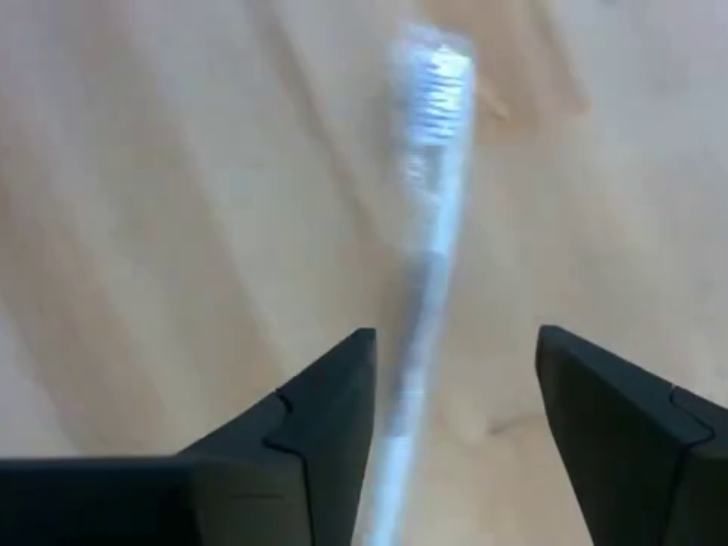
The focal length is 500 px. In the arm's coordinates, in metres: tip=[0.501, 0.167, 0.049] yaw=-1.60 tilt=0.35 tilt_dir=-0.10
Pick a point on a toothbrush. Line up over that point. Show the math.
Toothbrush: at (439, 59)
Spot straight below the gripper: (448, 323)
Offset right in the picture: about -0.004 m
Offset up in the picture: about 0.085 m
Picture right, in the arm's axes = (cos(yaw), sin(yaw)) = (cos(-1.60), sin(-1.60)) = (-0.029, -1.000)
Picture up, in the arm's axes = (-sin(yaw), cos(yaw)) = (1.000, -0.029)
Move = offset right * picture right + offset up * picture up = -0.004 * (-0.029, -1.000) + 0.085 * (1.000, -0.029) = (0.085, 0.002) m
Target = tip + move = (0.501, 0.167) + (0.085, 0.002) = (0.586, 0.169) m
Length of the move = sqrt(0.085^2 + 0.002^2) = 0.085 m
Already lined up (within 0.02 m)? 0.085 >= 0.02, so no
